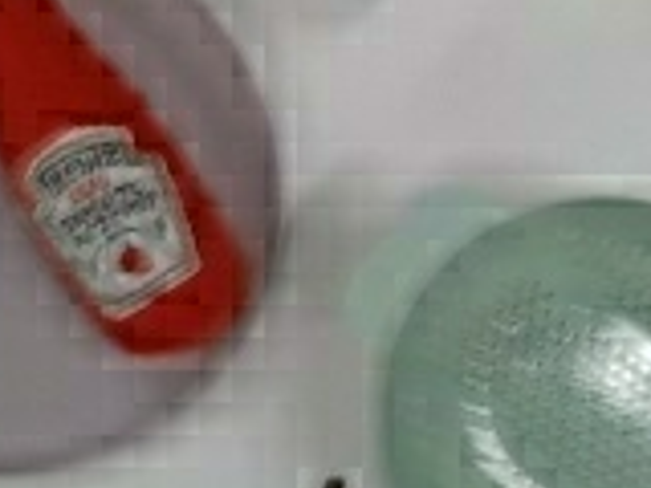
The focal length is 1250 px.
### Any idea how far the ketchup bottle at (91, 156) is from the point at (648, 396) (centimeters)?
In the real scene, the ketchup bottle at (91, 156) and the point at (648, 396) are separated by 26.5 centimeters, point to point.

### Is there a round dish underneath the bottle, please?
Yes, the bottle is lying on a round greyish-purple dish.

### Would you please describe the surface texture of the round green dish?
It has a bumpy, pebbled texture with shiny highlights.

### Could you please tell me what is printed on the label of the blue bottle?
The bottle is actually red, and its pale label has dark lettering and a small red tomato-like picture.

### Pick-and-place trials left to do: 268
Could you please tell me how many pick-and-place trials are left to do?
268 trials

### Compute the depth of the ketchup bottle at (91, 156) in camera coordinates. (Unit: centimeters)
The ketchup bottle at (91, 156) lies at roughly 51.5 centimeters from the camera.

